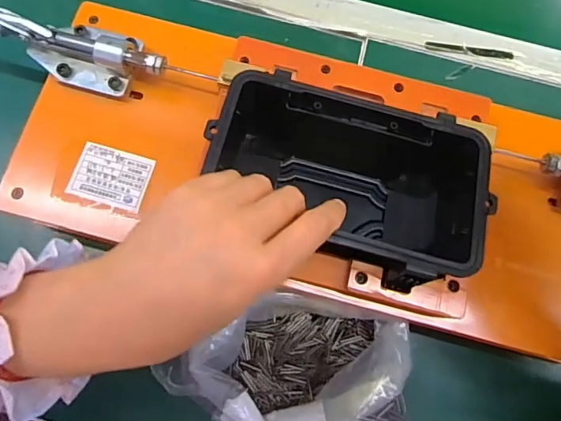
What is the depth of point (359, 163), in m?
0.28
